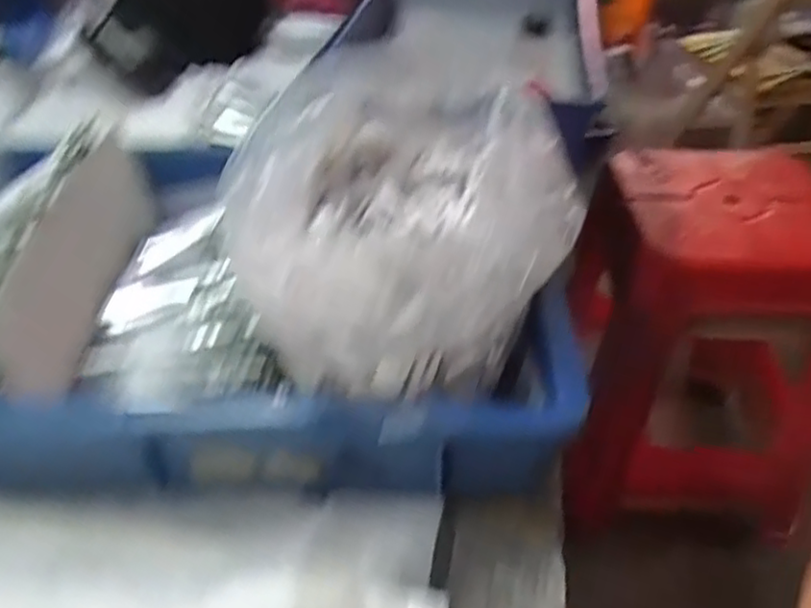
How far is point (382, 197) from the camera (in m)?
0.342
